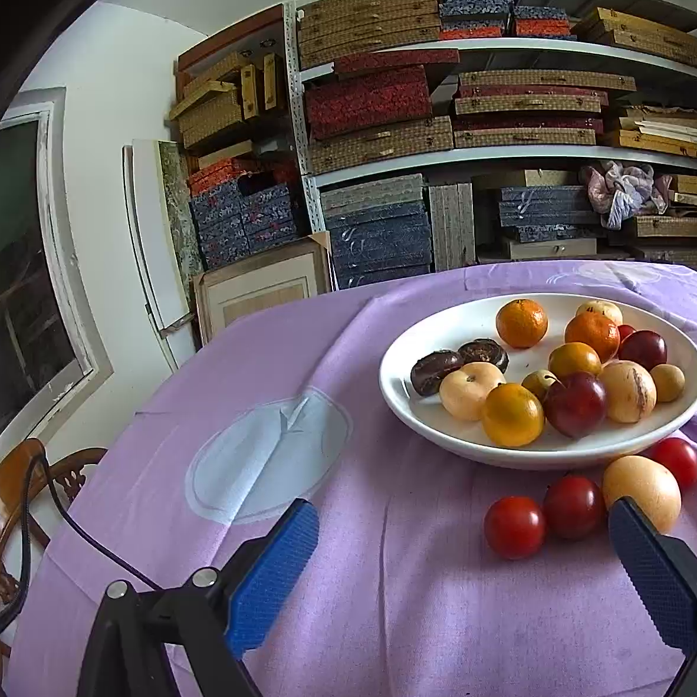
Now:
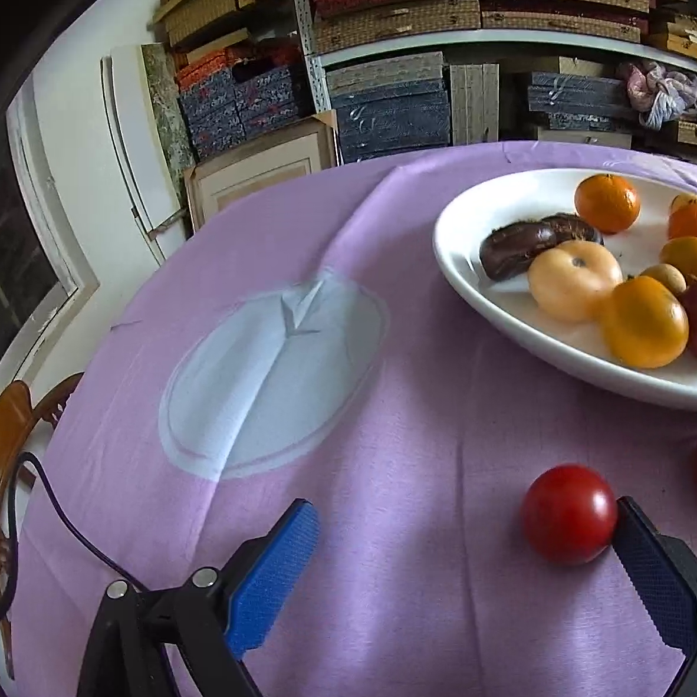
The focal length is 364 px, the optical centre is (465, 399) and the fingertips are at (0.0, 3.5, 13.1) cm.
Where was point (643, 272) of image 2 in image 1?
[525, 377]
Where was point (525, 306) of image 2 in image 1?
[440, 412]
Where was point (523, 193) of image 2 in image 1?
[455, 323]
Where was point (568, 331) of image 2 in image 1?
[470, 427]
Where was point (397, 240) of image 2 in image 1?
[365, 366]
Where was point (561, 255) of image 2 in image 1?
[460, 374]
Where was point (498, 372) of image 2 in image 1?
[419, 459]
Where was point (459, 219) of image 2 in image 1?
[401, 351]
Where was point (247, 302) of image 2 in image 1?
[255, 409]
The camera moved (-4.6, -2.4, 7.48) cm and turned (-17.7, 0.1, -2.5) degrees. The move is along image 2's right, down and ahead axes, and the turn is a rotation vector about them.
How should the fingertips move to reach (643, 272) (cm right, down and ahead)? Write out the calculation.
In image 1: (525, 377)
Lens distortion: too large to triangulate
Depth ≈ 15.8 cm
Right of the camera ≈ 8.9 cm
Down from the camera ≈ -6.3 cm
From the fingertips = (right, down, depth) − fingertips = (8.9, -6.3, 15.8) − (0.0, 3.5, 13.1) = (8.9, -9.8, 2.7) cm
Between the fingers? no
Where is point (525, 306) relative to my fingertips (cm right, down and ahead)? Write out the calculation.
In image 1: (440, 412)
Lens distortion: small
Without the rotation = (440, 412) rotated by (17.7, -0.1, 2.5) degrees = (440, 296)
Shift in x = 440 − 525 = -85 px
Pixels from centre = 440 − 465 = -25 px
Depth = (focal length × move right − pixels from centre × move ahead) / shift = (364 × (-4.6) − (-25) × 7.48) / (-85) = (-1674.4 − (-187)) / (-85) = -1487.4 / (-85) = 17.5 cm
Right of the camera = (x − centre x) × depth / focal length = (525 − 465) × 17.5 / 364 = 2.9 cm
Down from the camera = (y − centre y) × depth / focal length = (306 − 399) × 17.5 / 364 = -4.5 cm
From the fingertips = (right, down, depth) − fingertips = (2.9, -4.5, 17.5) − (0.0, 3.5, 13.1) = (2.9, -8.0, 4.4) cm
Between the fingers? no
